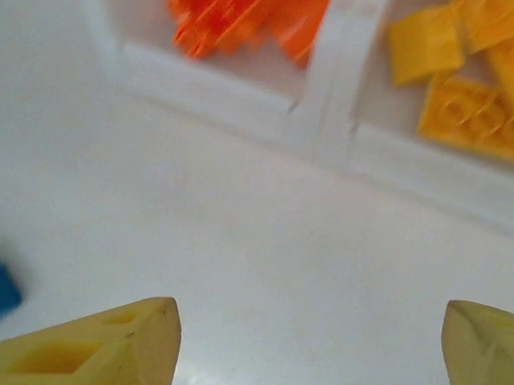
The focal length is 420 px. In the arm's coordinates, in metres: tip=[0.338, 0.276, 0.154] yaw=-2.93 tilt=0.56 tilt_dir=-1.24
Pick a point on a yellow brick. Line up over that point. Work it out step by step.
Yellow brick: pixel (467, 118)
Spot straight below the gripper: (328, 254)
Gap right in the picture ≈ 0.069 m
Gap up in the picture ≈ 0.071 m
Picture right, in the arm's axes = (cos(yaw), sin(yaw)) = (cos(-2.93), sin(-2.93)) = (-0.978, -0.210)
Picture up, in the arm's axes = (-sin(yaw), cos(yaw)) = (0.210, -0.978)
Move = gap right * picture right + gap up * picture up = 0.069 * (-0.978, -0.210) + 0.071 * (0.210, -0.978) = (-0.053, -0.084) m
Target = tip + move = (0.338, 0.276) + (-0.053, -0.084) = (0.285, 0.192) m
Distance to move = sqrt((-0.053)^2 + (-0.084)^2) = 0.099 m
Lined up before moving (within 0.02 m)? 0.099 >= 0.02, so no
